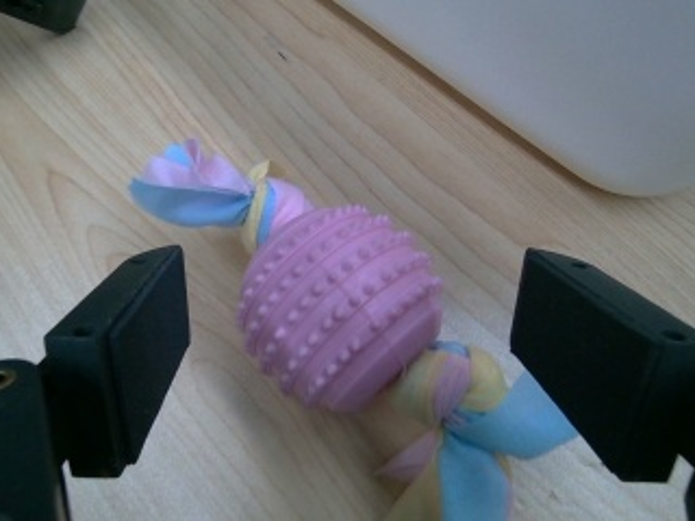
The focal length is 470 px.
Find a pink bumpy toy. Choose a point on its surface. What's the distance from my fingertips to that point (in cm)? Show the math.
Where the fingertips would meet: pixel (349, 287), depth ~ 11.2 cm
Pink bumpy toy: pixel (339, 315), depth ~ 10.8 cm
Forward = object depth - fingertip depth = 10.8 - 11.2 = -0.4 cm
Right of the fingertips ~ -0.2 cm
Down from the fingertips ~ 0.6 cm
Straight-line distance = sqrt(forward**2 + right**2 + down**2) = sqrt((-0.4)**2 + (-0.2)**2 + 0.6**2) = 0.7 cm
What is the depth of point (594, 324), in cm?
7.5
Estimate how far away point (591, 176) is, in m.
0.172
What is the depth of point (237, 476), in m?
0.147
